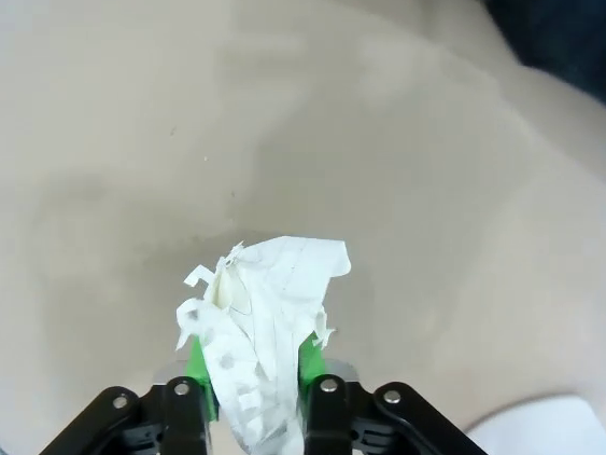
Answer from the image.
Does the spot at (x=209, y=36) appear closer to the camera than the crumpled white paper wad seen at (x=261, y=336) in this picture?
no
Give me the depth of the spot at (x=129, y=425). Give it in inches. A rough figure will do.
Close to 3 in.
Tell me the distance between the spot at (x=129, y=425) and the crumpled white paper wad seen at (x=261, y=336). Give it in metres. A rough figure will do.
~0.05 m
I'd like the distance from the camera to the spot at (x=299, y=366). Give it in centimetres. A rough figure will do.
The spot at (x=299, y=366) sits about 12 cm away.
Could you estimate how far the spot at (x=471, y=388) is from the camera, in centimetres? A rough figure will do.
The depth is 22 cm.
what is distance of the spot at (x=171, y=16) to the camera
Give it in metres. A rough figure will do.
The camera is 0.14 m from the spot at (x=171, y=16).
